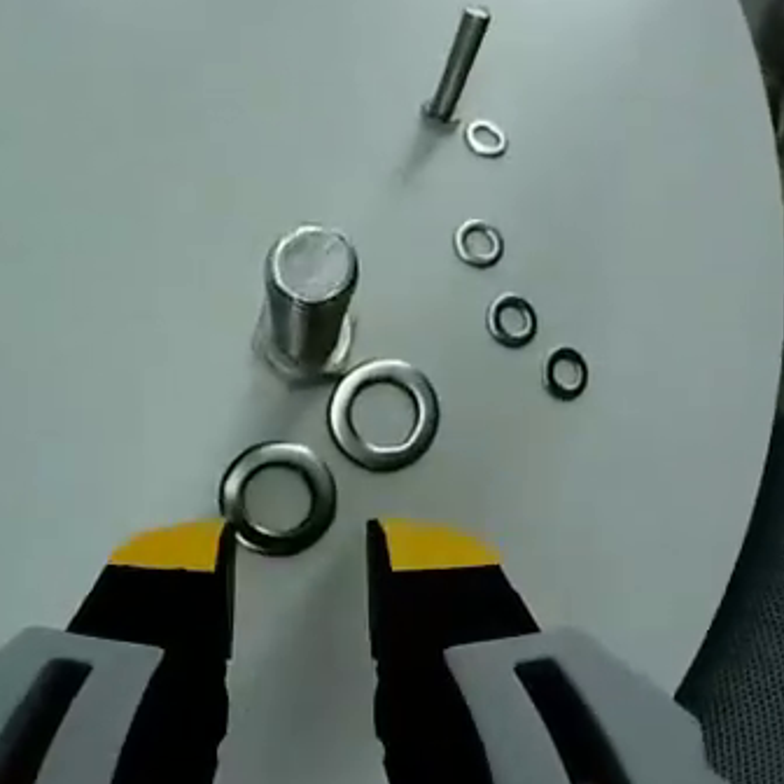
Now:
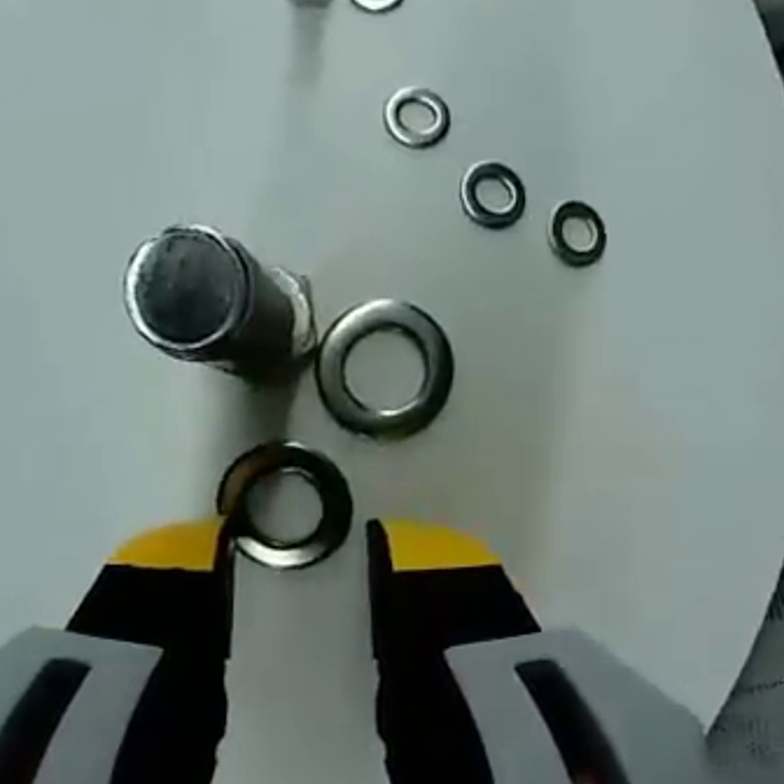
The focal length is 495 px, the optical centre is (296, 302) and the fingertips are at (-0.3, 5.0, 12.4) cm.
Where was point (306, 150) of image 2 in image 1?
[388, 233]
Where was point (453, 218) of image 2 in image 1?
[476, 326]
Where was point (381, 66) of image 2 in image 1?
[466, 195]
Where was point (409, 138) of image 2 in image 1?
[467, 256]
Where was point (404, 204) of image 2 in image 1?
[443, 302]
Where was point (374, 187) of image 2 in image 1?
[425, 282]
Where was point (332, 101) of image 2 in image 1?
[419, 207]
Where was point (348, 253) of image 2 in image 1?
[388, 321]
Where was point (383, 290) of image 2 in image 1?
[404, 356]
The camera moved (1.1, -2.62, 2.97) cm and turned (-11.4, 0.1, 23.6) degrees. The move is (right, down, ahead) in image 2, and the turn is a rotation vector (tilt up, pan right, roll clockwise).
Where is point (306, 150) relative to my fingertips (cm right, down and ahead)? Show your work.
In image 1: (388, 233)
Lens distortion: small
With the camera's turn undone = (388, 233) rotated by (11.4, -0.1, -23.6) degrees = (334, 98)
Parallax in y = 98 - 150 = -52 px
Pixels from centre = 98 - 302 = -204 px
Depth = (focal length · move down - pixels from centre · move ahead) / parallax = (495 · (-2.62) - (-204) · 2.97) / (-52) = (-1296.9 - (-605.88)) / (-52) = -691.02 / (-52) = 13.3 cm
Right of the camera = (x - centre x) · depth / focal length = (306 - 296) · 13.3 / 495 = 0.3 cm
Down from the camera = (y - centre y) · depth / focal length = (150 - 302) · 13.3 / 495 = -4.1 cm
From the fingertips = (right, down, depth) - fingertips = (0.3, -4.1, 13.3) - (-0.3, 5.0, 12.4) = (0.6, -9.1, 0.9) cm
Would the fingertips close on that exact spot? no
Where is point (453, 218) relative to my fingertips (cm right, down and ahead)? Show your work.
In image 1: (476, 326)
Lens distortion: small
With the camera's turn undone = (476, 326) rotated by (11.4, -0.1, -23.6) degrees = (454, 153)
Parallax in y = 153 - 218 = -65 px
Pixels from centre = 153 - 302 = -149 px
Depth = (focal length · move down - pixels from centre · move ahead) / parallax = (495 · (-2.62) - (-149) · 2.97) / (-65) = (-1296.9 - (-442.53)) / (-65) = -854.37 / (-65) = 13.1 cm
Right of the camera ≈ 4.4 cm
Down from the camera ≈ -2.4 cm
From the fingertips = (right, down, depth) - fingertips = (4.4, -2.4, 13.1) - (-0.3, 5.0, 12.4) = (4.7, -7.4, 0.7) cm
Would the fingertips close on that exact spot? no
